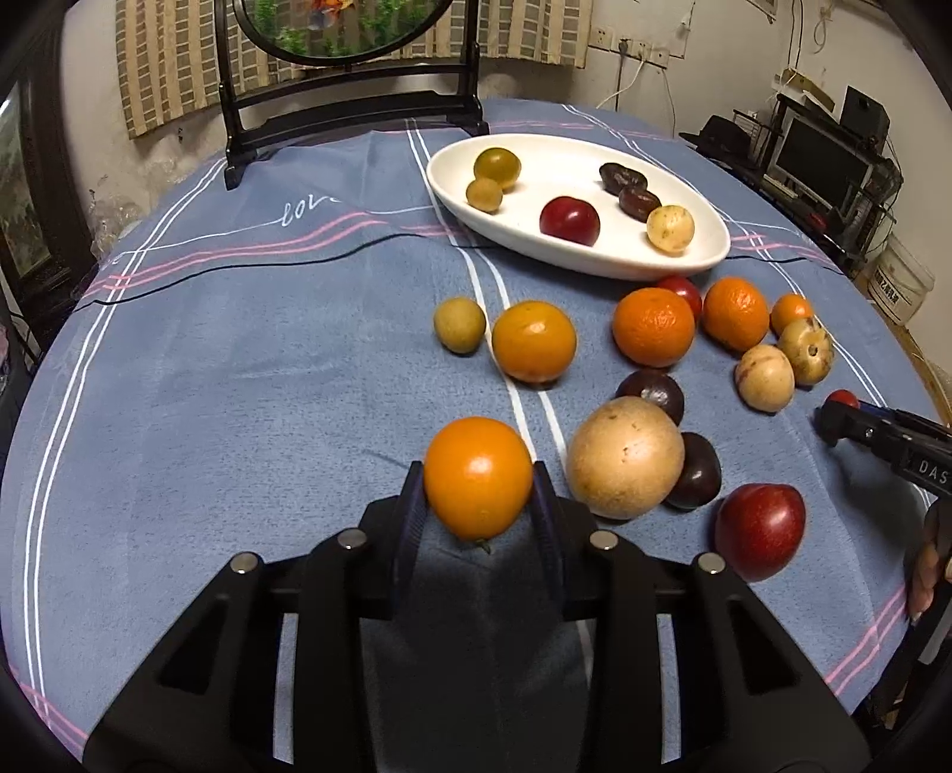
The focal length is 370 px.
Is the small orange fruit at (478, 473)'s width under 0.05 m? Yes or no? Yes
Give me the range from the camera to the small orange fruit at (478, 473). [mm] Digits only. 102
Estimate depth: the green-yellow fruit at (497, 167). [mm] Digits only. 260
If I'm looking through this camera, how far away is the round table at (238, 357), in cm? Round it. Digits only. 17
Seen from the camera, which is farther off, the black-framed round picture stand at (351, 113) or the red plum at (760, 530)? black-framed round picture stand
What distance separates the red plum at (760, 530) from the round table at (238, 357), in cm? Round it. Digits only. 25
